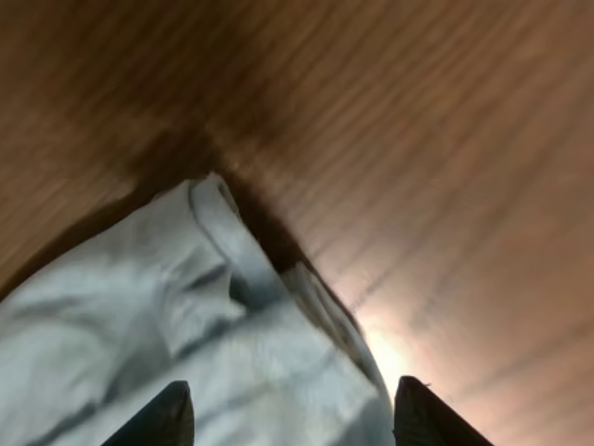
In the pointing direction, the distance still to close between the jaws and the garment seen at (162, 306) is 0.045 m.
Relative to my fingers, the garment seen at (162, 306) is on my left.
